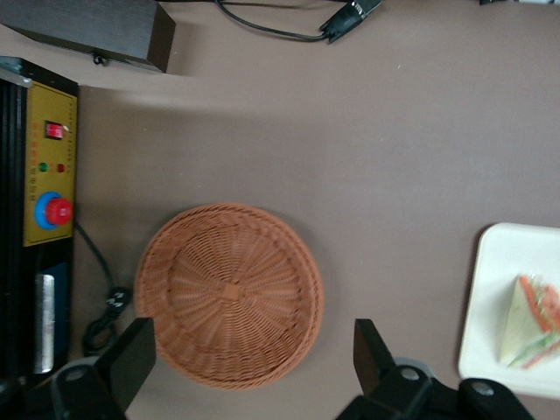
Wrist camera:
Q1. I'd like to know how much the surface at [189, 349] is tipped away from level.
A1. 49 degrees

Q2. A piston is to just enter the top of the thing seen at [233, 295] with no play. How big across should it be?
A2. 27 centimetres

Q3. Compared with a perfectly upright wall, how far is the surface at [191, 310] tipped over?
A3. 88 degrees

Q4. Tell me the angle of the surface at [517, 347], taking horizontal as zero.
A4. 88 degrees

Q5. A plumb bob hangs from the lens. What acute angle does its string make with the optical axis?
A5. 7 degrees

